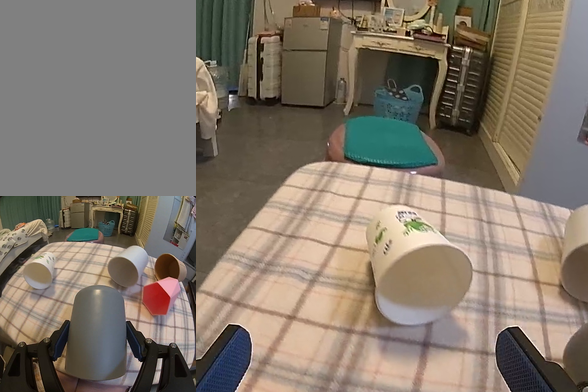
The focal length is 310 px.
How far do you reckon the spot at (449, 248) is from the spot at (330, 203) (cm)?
18.7
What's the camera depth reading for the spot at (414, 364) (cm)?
18.6
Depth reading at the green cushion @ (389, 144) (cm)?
65.2
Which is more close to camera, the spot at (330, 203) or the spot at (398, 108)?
spot at (330, 203)
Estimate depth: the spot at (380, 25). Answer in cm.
233.7
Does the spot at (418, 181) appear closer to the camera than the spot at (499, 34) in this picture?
yes
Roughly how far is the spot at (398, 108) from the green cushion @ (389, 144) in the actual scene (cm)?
138.4
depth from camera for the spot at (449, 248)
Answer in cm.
19.4
